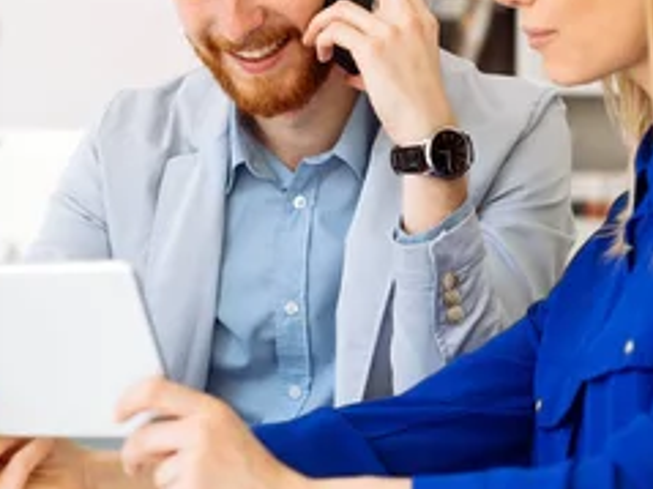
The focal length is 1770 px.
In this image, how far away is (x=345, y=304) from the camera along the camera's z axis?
66.7 inches

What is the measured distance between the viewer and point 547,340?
1383mm

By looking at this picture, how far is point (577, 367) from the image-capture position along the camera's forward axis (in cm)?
128

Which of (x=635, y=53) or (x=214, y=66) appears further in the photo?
(x=214, y=66)

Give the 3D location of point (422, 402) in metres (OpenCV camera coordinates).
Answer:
(0.08, 0.13, 1.41)

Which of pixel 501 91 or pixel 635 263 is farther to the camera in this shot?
pixel 501 91

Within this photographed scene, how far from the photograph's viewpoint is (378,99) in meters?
1.64

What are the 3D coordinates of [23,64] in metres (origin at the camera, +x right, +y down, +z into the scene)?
(-0.76, -0.45, 4.49)

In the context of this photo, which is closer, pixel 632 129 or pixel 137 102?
pixel 632 129

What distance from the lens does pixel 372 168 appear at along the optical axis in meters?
1.74

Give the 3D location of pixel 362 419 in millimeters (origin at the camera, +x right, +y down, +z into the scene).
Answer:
(28, 136, 1391)

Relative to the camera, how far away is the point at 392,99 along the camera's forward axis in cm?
163

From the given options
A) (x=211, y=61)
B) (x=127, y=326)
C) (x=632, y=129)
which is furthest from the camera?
(x=211, y=61)

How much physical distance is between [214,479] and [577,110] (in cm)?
324

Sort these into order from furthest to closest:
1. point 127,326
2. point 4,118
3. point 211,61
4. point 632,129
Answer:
point 4,118 > point 211,61 > point 632,129 > point 127,326

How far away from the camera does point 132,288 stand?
1.15 metres

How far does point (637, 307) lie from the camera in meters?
1.22

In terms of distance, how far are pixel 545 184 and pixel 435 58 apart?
0.20 meters

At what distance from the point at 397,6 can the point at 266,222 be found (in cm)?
27

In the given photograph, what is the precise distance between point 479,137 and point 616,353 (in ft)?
1.95

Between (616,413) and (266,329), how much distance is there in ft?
1.99

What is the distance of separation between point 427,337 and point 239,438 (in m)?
0.47

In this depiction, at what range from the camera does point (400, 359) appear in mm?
1626
